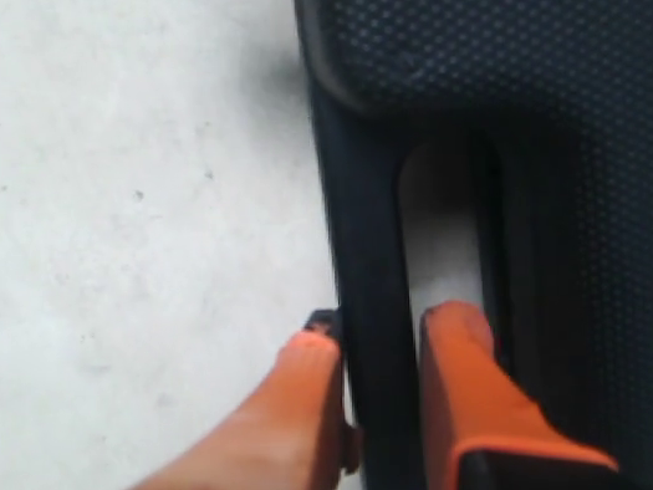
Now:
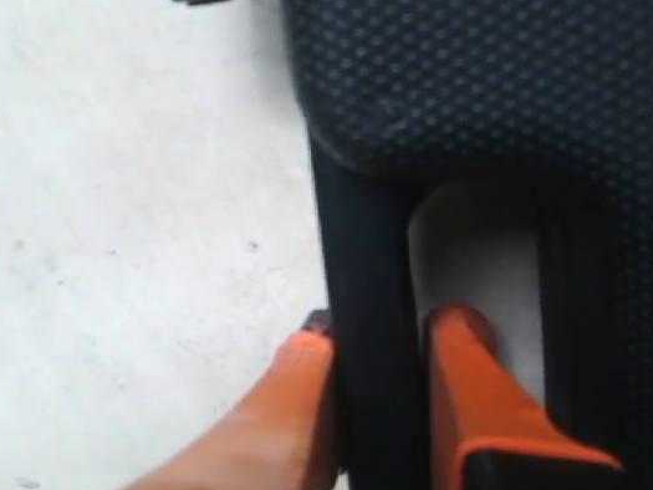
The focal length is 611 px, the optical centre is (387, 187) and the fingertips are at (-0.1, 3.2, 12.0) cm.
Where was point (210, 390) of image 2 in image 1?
[81, 322]
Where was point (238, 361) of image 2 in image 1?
[112, 297]
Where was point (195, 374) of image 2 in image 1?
[69, 306]
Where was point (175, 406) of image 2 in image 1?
[46, 334]
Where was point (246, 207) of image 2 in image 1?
[137, 160]
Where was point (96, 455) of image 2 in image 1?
out of view
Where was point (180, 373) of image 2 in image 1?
[54, 305]
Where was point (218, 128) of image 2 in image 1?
[121, 87]
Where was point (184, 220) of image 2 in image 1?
[77, 166]
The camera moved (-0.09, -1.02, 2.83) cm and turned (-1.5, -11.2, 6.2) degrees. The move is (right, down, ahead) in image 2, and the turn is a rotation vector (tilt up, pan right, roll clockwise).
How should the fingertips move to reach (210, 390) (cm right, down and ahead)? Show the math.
Match in image 1: (81, 322)
Lens distortion: small
With the camera's turn undone = (81, 322) rotated by (1.5, 11.2, -6.2) degrees = (234, 320)
Parallax in y = 320 - 390 = -70 px
Pixels from centre = 320 - 187 = 133 px
Depth = (focal length × move down - pixels from centre × move ahead) / parallax = (611 × (-1.02) - 133 × 2.83) / (-70) = (-623.22 - 376.39) / (-70) = -999.61 / (-70) = 14.3 cm
Right of the camera = (x - centre x) × depth / focal length = (210 - 387) × 14.3 / 611 = -4.1 cm
Down from the camera = (y - centre y) × depth / focal length = (390 - 187) × 14.3 / 611 = 4.8 cm
From the fingertips = (right, down, depth) - fingertips = (-4.1, 4.8, 14.3) - (-0.1, 3.2, 12.0) = (-4.0, 1.6, 2.3) cm
Between the fingers? no
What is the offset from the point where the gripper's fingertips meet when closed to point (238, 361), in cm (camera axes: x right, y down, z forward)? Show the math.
Match in image 1: (112, 297)
Lens distortion: small
With the camera's turn undone = (112, 297) rotated by (1.5, 11.2, -6.2) degrees = (258, 295)
Parallax in y = 295 - 361 = -66 px
Pixels from centre = 295 - 187 = 108 px
Depth = (focal length × move down - pixels from centre × move ahead) / parallax = (611 × (-1.02) - 108 × 2.83) / (-66) = (-623.22 - 305.64) / (-66) = -928.86 / (-66) = 14.1 cm
Right of the camera = (x - centre x) × depth / focal length = (238 - 387) × 14.1 / 611 = -3.4 cm
Down from the camera = (y - centre y) × depth / focal length = (361 - 187) × 14.1 / 611 = 4.0 cm
From the fingertips = (right, down, depth) - fingertips = (-3.4, 4.0, 14.1) - (-0.1, 3.2, 12.0) = (-3.3, 0.8, 2.1) cm
Between the fingers? no
